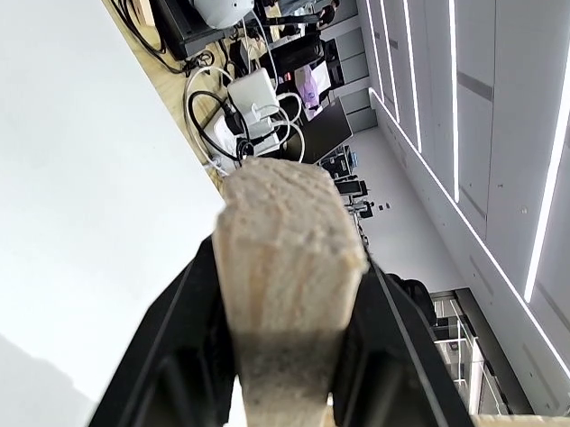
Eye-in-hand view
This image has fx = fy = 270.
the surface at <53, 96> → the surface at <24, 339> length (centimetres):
18
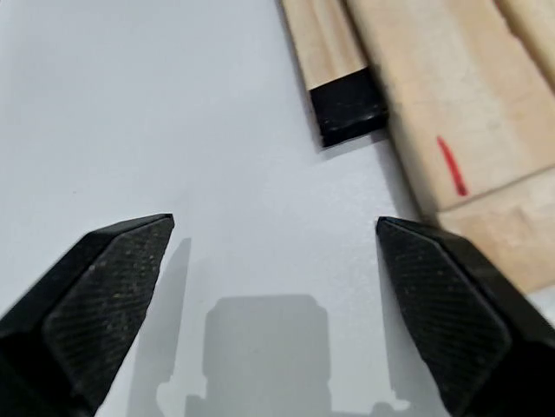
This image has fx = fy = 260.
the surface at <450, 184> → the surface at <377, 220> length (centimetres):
3
